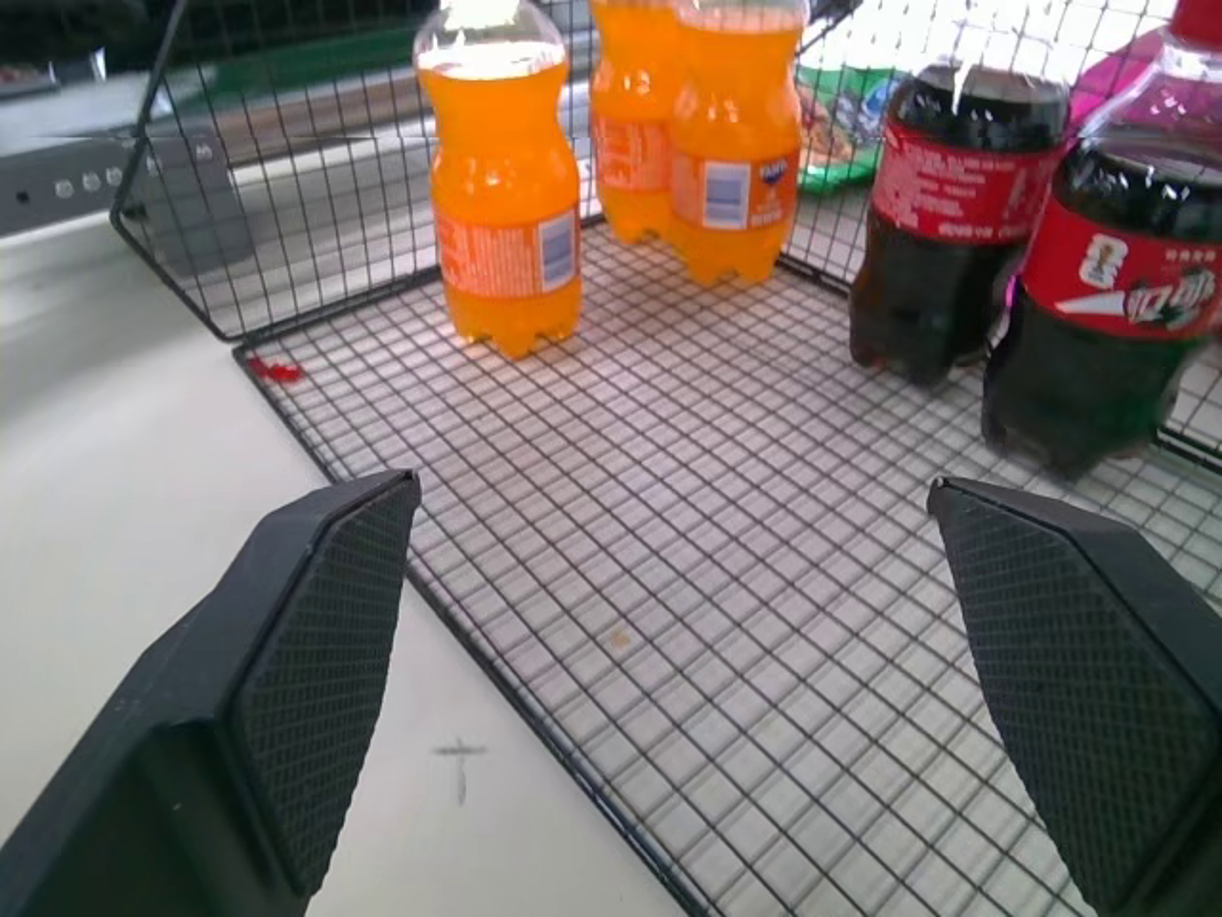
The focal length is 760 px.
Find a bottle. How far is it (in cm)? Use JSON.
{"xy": [489, 56], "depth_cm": 26.5}
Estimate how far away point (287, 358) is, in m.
0.344
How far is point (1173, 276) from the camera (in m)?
0.217
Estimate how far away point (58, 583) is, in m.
0.245
